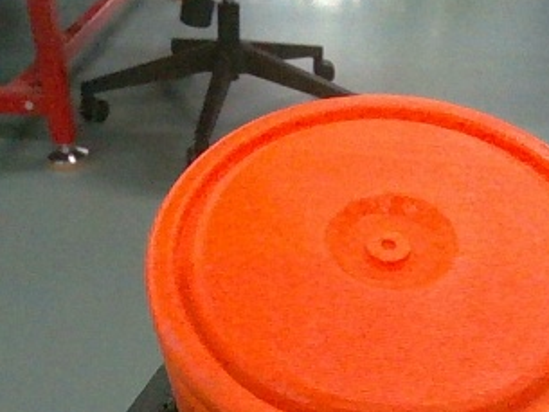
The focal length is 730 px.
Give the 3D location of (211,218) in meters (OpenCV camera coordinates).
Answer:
(-0.006, 0.001, 0.069)

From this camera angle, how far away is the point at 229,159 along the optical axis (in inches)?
2.93

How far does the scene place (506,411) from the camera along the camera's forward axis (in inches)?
2.34

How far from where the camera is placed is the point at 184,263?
0.067m

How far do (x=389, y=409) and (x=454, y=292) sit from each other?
0.013m

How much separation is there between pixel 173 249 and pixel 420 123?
0.029m

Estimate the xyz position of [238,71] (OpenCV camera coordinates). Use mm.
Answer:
(-79, -297, 1605)

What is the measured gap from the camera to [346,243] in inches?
2.71

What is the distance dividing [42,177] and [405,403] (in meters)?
1.432

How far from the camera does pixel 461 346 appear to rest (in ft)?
0.203

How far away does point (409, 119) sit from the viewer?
0.255 ft

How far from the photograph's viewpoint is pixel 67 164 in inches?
57.56

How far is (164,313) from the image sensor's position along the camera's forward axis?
65mm

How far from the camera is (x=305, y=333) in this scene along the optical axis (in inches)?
2.48

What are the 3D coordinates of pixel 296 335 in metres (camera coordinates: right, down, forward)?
(0.002, 0.011, 0.063)
